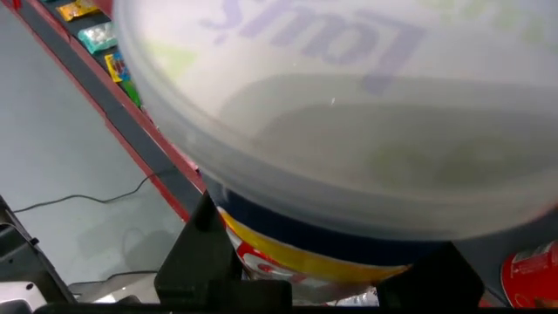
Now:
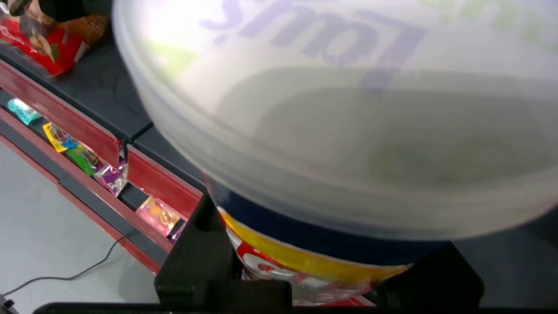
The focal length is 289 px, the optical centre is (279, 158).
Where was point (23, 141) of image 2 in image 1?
[82, 75]
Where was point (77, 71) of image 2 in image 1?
out of view
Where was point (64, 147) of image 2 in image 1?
[120, 78]
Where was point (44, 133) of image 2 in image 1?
[105, 62]
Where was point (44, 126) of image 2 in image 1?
[106, 57]
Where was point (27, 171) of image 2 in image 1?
[81, 102]
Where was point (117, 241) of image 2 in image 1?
[148, 176]
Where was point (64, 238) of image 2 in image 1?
[103, 166]
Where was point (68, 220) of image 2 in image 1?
[109, 151]
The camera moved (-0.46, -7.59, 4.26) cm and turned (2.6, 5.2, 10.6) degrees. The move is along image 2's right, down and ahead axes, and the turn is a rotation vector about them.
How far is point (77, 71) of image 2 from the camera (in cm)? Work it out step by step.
In image 1: out of view, so can't triangulate
Estimated depth ≈ 39.2 cm
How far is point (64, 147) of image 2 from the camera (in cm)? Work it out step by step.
In image 1: (120, 78)
Lens distortion: small
Corrected for the turn = (120, 78) rotated by (-2.6, -5.2, -10.6) degrees = (74, 122)
Parallax in y = 122 − 147 = -25 px
Pixels from centre = 122 − 158 = -36 px
Depth = (focal length × move down − pixels from centre × move ahead) / parallax = (289 × (-7.59) − (-36) × 4.26) / (-25) = (-2193.51 − (-153.36)) / (-25) = -2040.15 / (-25) = 81.6 cm
